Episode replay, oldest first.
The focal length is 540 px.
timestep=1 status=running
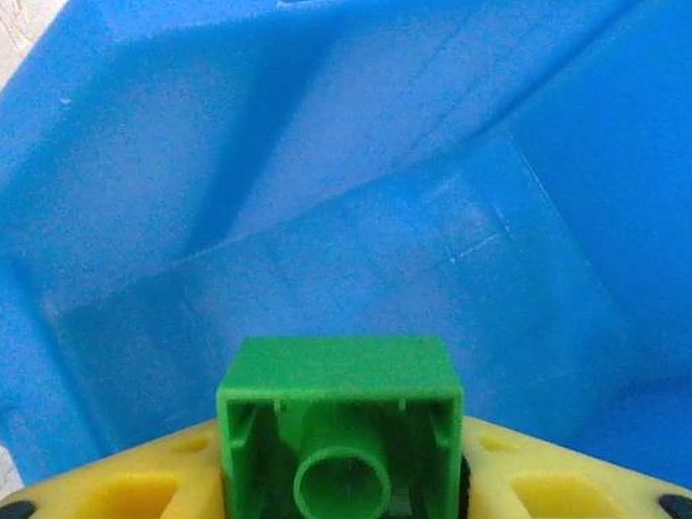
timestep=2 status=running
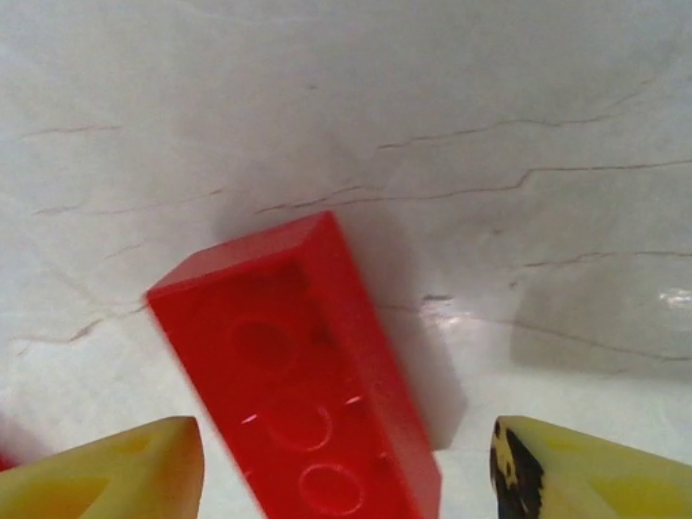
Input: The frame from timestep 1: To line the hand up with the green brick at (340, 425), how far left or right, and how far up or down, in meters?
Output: left 0.001 meters; up 0.018 meters
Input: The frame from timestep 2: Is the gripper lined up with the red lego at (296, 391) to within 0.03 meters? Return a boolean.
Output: true
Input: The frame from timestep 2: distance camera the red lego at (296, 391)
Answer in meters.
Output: about 0.090 meters
